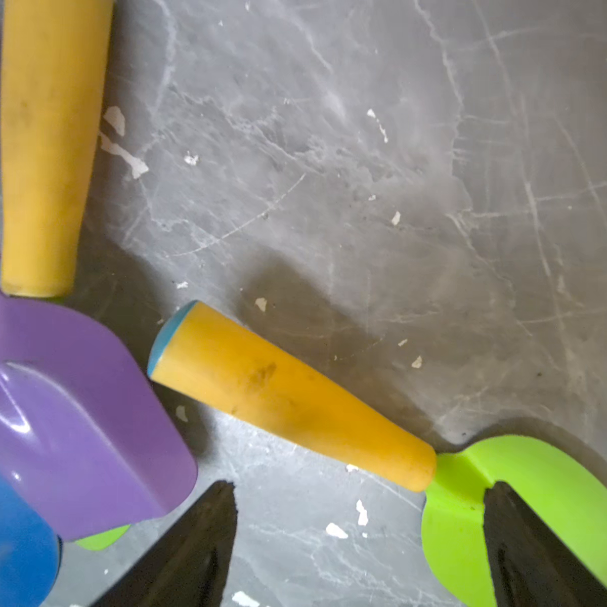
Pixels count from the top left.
**Question:** Which direction, left or right, should a viewer glance to move from the shovel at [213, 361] over to the yellow handle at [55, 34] in this picture?
(1) left (2) right
**Answer:** (1)

**Question:** To touch the yellow handle and then the shovel, should the gripper travel to the right or left?
(1) right (2) left
**Answer:** (1)

